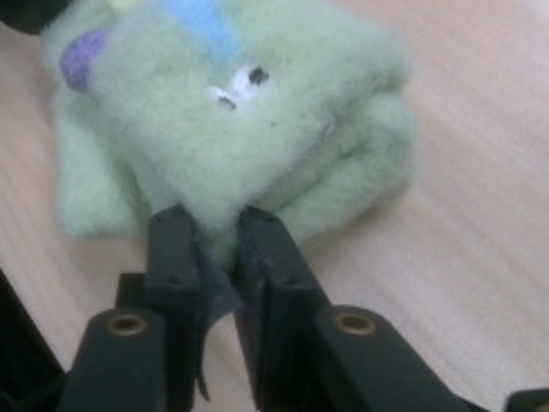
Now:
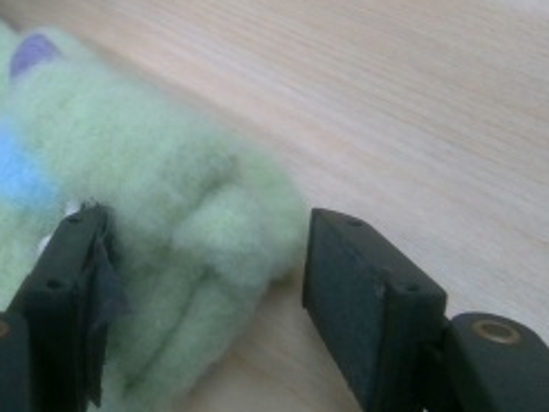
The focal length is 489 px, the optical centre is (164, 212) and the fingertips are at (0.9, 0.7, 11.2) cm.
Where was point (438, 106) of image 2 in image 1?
[524, 110]
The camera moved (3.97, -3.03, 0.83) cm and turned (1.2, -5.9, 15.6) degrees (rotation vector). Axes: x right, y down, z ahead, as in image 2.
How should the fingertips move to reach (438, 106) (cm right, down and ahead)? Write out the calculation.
Same point in image 1: (524, 110)
Lens distortion: small
Corrected for the turn = (524, 110) rotated by (-1.2, 5.9, -15.6) degrees = (561, 5)
Parallax in x = 561 - 438 = 123 px
Pixels from centre = 561 - 164 = 397 px
Depth = (focal length · move right - pixels from centre · move ahead) / parallax = (489 · 3.97 - 397 · 0.83) / 123 = (1941.33 - 329.51) / 123 = 1611.82 / 123 = 13.1 cm
Right of the camera = (x - centre x) · depth / focal length = (438 - 164) · 13.1 / 489 = 7.3 cm
Down from the camera = (y - centre y) · depth / focal length = (106 - 212) · 13.1 / 489 = -2.8 cm
From the fingertips = (right, down, depth) - fingertips = (7.3, -2.8, 13.1) - (0.9, 0.7, 11.2) = (6.4, -3.5, 1.9) cm
Would the fingertips close on that exact spot? no
